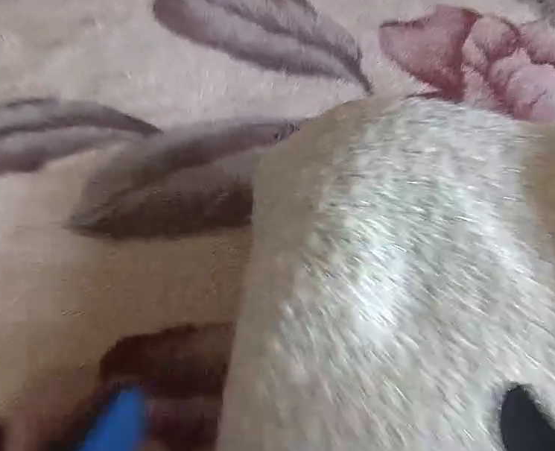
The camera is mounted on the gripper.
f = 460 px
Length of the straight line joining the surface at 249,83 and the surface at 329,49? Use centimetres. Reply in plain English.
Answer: ~8.4 centimetres
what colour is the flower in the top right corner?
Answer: Pink
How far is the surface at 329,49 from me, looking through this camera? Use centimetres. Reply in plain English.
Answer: Maybe 37.8 centimetres.
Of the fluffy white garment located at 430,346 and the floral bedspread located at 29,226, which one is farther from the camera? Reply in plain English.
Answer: It would be the floral bedspread.
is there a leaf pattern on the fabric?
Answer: Yes, there is.
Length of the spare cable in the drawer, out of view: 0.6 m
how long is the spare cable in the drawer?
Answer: 0.6 m
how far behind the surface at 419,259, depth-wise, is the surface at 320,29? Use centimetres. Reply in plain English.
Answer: 21.1 centimetres.
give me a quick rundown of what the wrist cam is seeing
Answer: A pale, fuzzy-looking item fills much of the right side, lying on a beige cloth patterned with brown leaves and a pink flower. A blurry blue tip shows at the bottom left and a dark one at the bottom right. The image is soft, so I can't say for sure what the pale item is.
